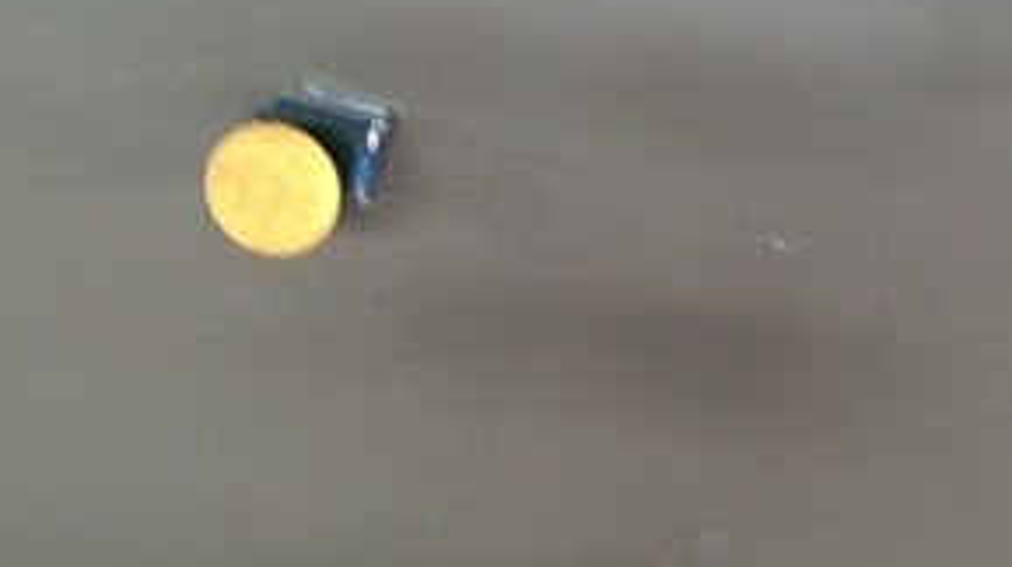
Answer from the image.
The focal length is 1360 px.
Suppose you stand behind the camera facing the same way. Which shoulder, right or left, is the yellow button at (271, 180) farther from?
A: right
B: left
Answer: A
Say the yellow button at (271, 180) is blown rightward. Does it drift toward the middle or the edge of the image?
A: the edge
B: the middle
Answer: B
